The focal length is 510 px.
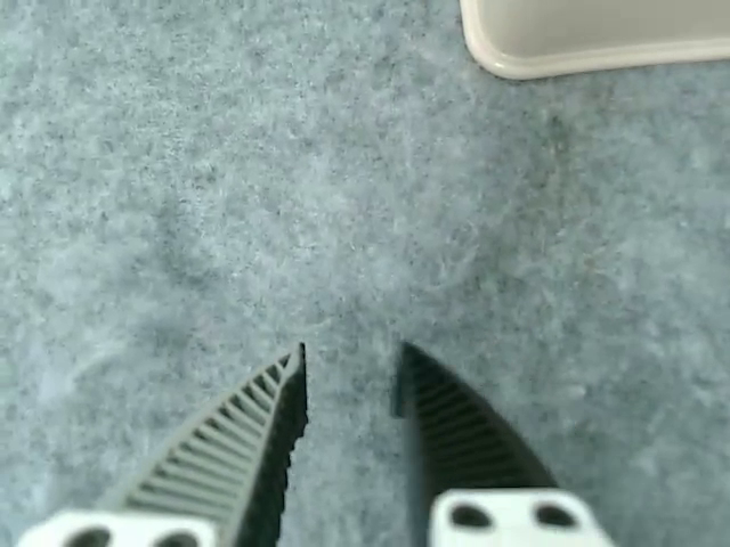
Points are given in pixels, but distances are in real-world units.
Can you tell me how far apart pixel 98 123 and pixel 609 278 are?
0.570 ft

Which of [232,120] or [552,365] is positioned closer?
[552,365]

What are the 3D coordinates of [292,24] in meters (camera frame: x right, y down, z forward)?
(-0.025, -0.087, 0.180)

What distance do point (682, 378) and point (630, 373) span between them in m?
0.015

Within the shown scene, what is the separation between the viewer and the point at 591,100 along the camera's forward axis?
16.8cm

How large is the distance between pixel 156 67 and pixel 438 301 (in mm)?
126

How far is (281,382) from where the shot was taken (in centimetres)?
11.0

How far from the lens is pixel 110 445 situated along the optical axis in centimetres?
15.4

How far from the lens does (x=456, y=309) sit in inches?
6.16

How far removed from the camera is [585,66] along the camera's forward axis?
0.165m

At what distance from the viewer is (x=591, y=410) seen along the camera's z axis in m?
0.148

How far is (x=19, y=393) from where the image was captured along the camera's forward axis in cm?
15.9

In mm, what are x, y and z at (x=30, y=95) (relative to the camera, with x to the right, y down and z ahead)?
(-116, -63, 180)

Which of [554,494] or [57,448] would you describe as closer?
[554,494]

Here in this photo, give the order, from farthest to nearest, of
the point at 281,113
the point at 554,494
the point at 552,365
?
the point at 281,113
the point at 552,365
the point at 554,494

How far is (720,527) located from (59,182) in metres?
0.226

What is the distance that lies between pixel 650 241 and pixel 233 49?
5.93 inches

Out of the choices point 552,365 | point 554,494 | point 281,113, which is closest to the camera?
point 554,494

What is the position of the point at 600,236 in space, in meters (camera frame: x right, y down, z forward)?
(0.073, -0.012, 0.159)

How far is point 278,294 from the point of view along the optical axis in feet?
0.527

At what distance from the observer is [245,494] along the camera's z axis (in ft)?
0.261

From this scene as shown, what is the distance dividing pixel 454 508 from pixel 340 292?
0.093 metres
